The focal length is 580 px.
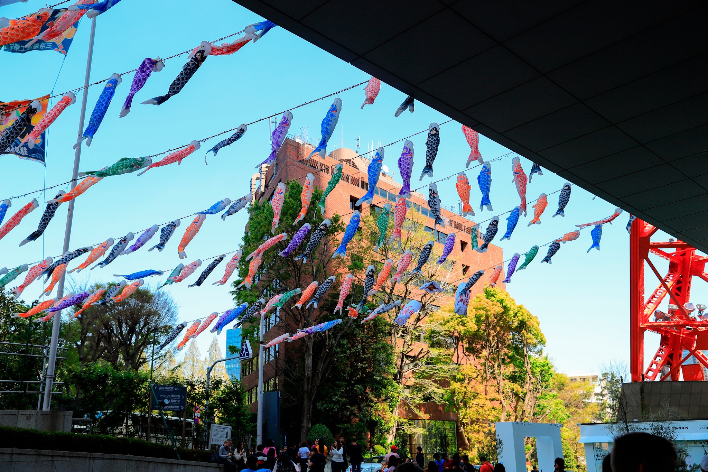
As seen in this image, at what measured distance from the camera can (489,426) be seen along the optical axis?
33812mm

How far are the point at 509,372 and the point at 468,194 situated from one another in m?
25.3

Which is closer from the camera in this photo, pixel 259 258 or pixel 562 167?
pixel 562 167

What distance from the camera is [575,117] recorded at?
20.4 feet

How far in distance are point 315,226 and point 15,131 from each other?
1790 cm

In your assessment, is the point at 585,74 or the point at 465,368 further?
the point at 465,368

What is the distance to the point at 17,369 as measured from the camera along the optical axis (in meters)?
24.0

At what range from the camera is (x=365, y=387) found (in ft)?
102

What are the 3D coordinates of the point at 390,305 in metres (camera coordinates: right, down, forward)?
(1.35, 2.60, 21.62)

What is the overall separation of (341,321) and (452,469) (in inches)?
519

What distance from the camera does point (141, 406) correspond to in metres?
23.9

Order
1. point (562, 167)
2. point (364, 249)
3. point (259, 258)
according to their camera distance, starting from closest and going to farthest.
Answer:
point (562, 167)
point (259, 258)
point (364, 249)

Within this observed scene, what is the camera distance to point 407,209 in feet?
117

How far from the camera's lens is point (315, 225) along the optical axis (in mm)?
26828

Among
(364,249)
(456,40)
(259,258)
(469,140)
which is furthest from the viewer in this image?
(364,249)

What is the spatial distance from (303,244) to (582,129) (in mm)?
24048

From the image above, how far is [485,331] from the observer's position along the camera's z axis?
35719mm

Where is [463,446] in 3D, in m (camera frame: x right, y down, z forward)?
(7.48, 14.42, 39.72)

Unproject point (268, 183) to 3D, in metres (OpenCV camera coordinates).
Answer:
(-6.27, -3.86, 42.38)

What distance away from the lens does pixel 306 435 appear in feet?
90.3

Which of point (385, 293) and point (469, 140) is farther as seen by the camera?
point (385, 293)

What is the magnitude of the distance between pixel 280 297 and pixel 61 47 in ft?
33.8

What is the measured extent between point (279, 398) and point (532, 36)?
1928cm
